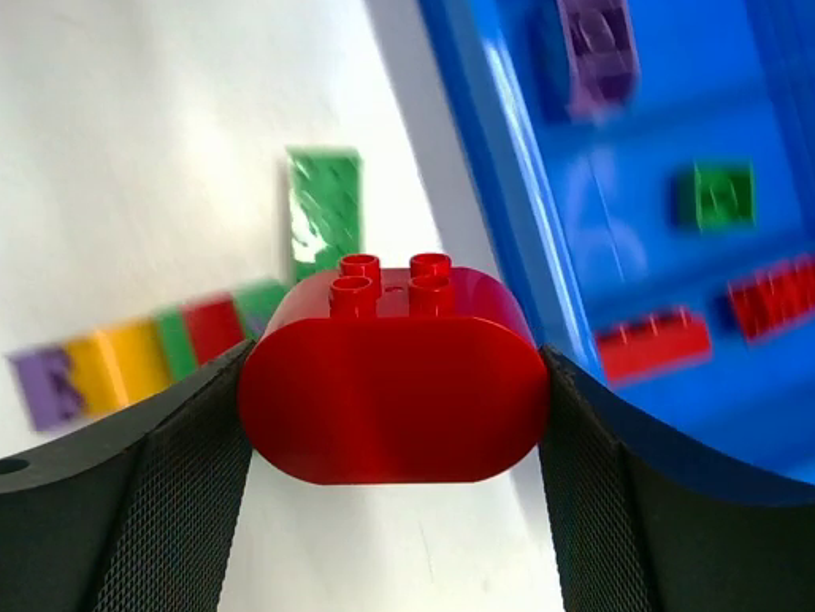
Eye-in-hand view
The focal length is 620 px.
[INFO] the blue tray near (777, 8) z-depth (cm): 31.6
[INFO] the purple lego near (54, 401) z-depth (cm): 23.2
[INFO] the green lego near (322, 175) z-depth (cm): 27.6
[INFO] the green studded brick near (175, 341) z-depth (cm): 23.6
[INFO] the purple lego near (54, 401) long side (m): 0.029
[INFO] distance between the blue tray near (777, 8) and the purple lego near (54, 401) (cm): 38.1
